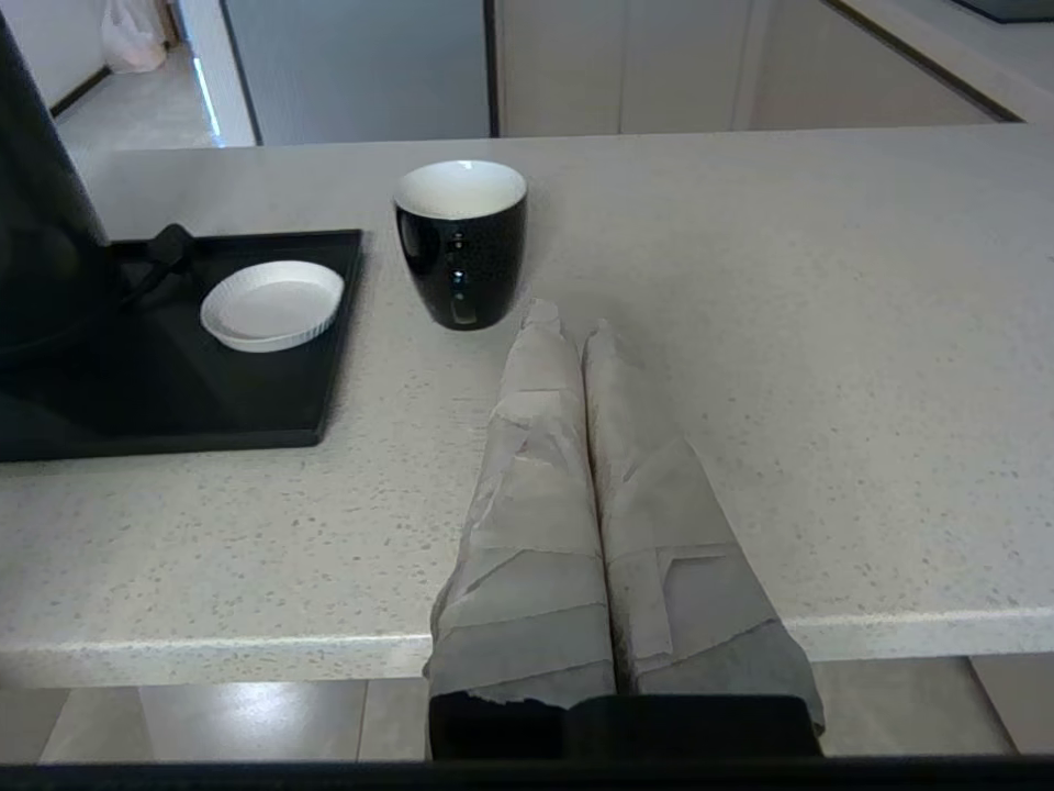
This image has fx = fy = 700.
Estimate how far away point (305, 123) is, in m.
1.602
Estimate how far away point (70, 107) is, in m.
3.114
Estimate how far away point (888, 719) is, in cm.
105.0
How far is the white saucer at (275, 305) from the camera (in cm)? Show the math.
Physical span ≈ 9.8 cm
Opposite edges: (199, 313), (339, 299)
Span in pixels = √((339 − 199)² + (313 − 299)²) = 141 px
Depth = focal length × physical span ÷ span in pixels = 700 × 9.8 ÷ 141 = 48.7 cm
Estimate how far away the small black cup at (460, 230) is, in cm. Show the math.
Physical span ≈ 12.3 cm
Opposite edges: (460, 160), (460, 329)
Span in pixels = 329 − 160 = 169 px
Depth = focal length × physical span ÷ span in pixels = 700 × 12.3 ÷ 169 = 50.9 cm
